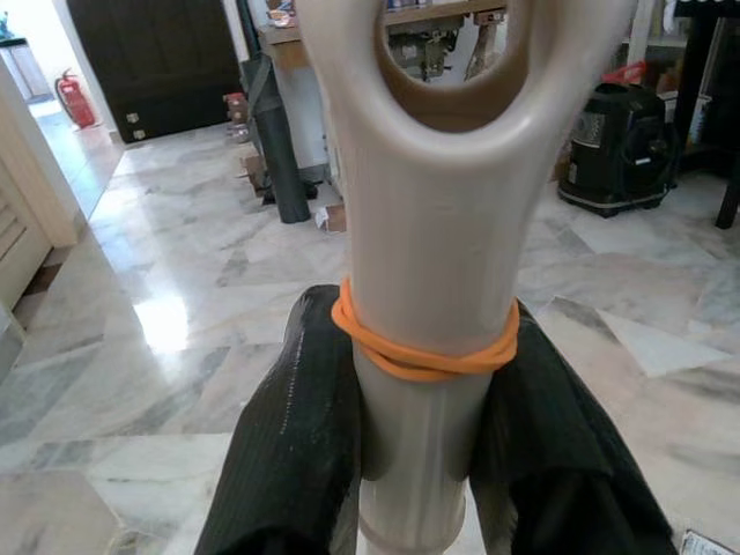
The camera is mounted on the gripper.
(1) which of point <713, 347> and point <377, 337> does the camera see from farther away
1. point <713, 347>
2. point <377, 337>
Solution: 1
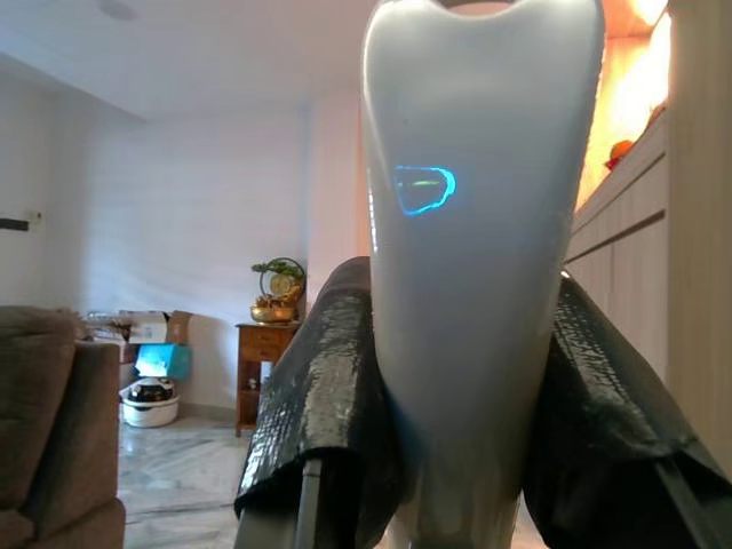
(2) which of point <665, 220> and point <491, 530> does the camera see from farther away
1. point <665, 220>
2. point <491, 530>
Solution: 1
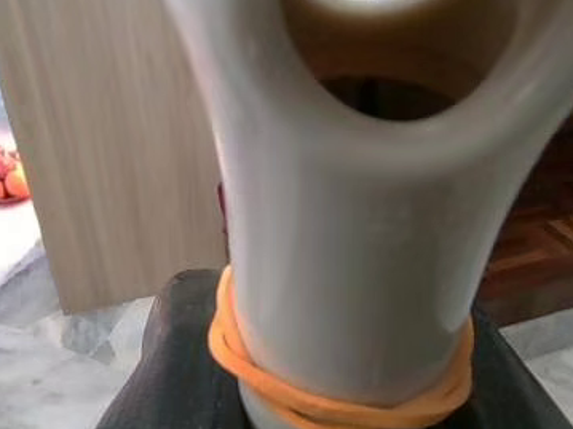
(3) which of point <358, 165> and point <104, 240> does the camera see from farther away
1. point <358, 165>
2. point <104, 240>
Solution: 2
